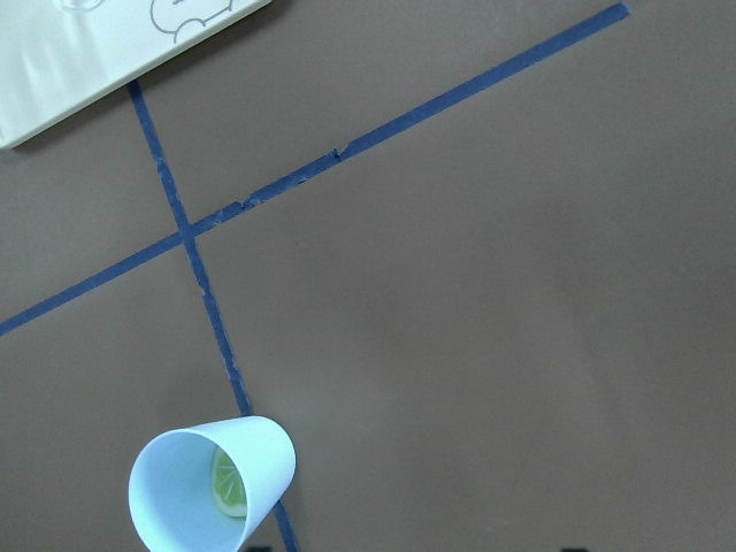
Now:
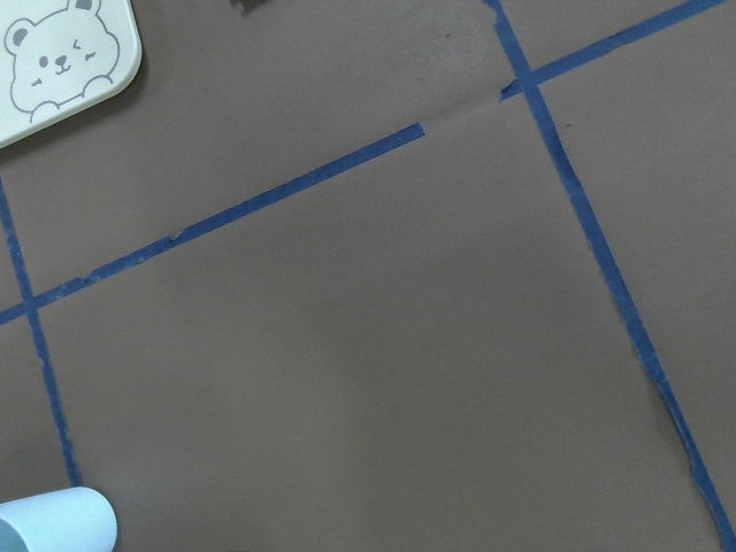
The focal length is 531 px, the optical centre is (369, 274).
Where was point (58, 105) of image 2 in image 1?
[203, 21]
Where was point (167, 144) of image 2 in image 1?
[325, 53]
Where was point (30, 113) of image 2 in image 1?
[173, 33]
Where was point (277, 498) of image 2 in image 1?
[470, 422]
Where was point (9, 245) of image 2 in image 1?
[160, 173]
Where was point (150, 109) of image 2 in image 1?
[304, 17]
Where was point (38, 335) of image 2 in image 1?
[197, 264]
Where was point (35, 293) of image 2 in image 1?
[190, 221]
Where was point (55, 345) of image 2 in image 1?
[216, 273]
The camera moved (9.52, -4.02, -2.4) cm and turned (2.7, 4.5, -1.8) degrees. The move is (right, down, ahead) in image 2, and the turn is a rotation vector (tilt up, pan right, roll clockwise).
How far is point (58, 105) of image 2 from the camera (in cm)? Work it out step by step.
In image 1: (203, 21)
Lens distortion: small
Without the rotation = (203, 21) rotated by (-2.7, -4.5, 1.8) degrees = (168, 39)
Disparity in x = 168 - 58 = 110 px
Pixels from centre = 168 - 369 = -201 px
Depth = (focal length * move right - pixels from centre * move ahead) / disparity = (531 * 9.52 - (-201) * (-2.4)) / 110 = (5055.12 - 482.4) / 110 = 4572.72 / 110 = 41.6 cm
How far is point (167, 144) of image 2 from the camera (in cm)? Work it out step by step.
In image 1: (325, 53)
Lens distortion: small
Without the rotation = (325, 53) rotated by (-2.7, -4.5, 1.8) degrees = (290, 78)
Disparity in x = 290 - 167 = 123 px
Pixels from centre = 290 - 369 = -79 px
Depth = (focal length * move right - pixels from centre * move ahead) / disparity = (531 * 9.52 - (-79) * (-2.4)) / 123 = (5055.12 - 189.6) / 123 = 4865.52 / 123 = 39.6 cm
